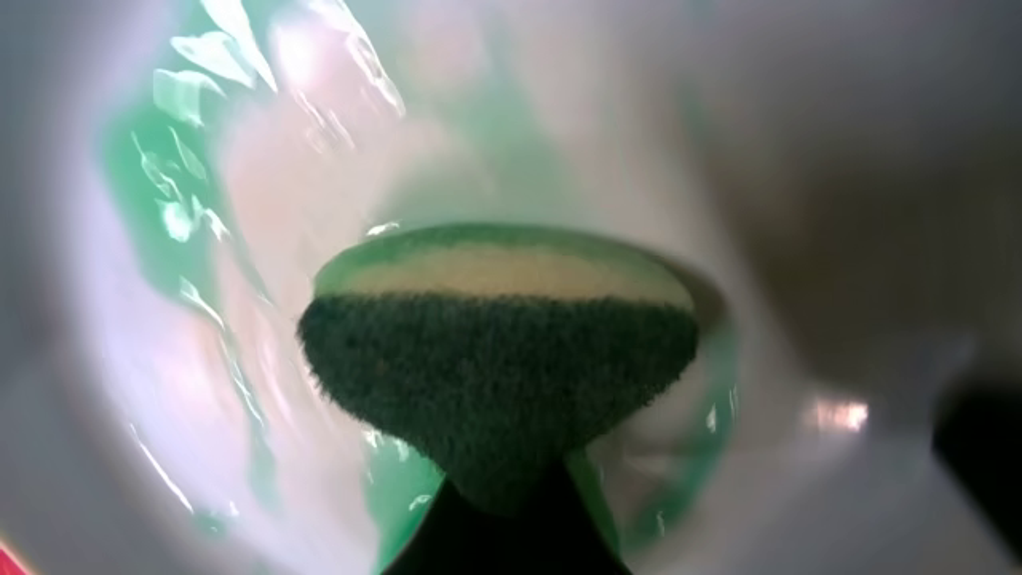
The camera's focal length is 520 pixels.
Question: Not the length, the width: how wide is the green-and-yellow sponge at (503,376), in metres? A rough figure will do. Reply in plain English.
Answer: The width across the green-and-yellow sponge at (503,376) works out to 0.05 m.

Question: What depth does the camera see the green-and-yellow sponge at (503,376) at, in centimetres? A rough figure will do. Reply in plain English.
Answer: Looking through the camera, the green-and-yellow sponge at (503,376) is about 7 cm away.

